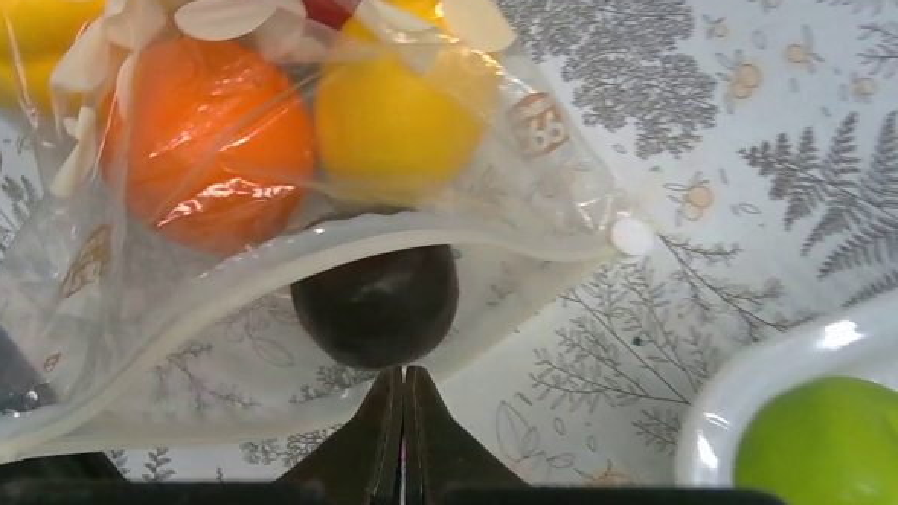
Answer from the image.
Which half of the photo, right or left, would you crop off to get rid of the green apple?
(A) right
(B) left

A

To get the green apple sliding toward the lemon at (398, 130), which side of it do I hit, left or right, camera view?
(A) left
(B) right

B

